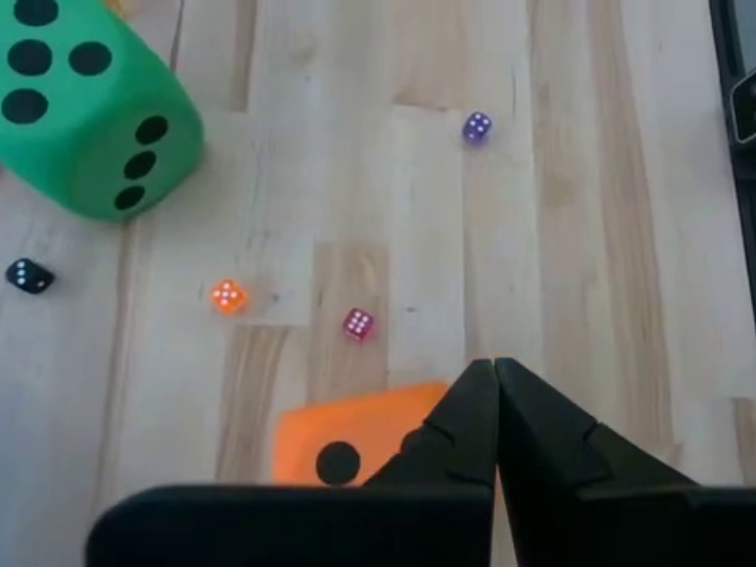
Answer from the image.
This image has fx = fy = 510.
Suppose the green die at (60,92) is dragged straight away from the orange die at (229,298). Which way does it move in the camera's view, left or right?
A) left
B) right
A
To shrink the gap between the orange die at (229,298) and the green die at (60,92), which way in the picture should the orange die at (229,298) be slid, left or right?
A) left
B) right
A
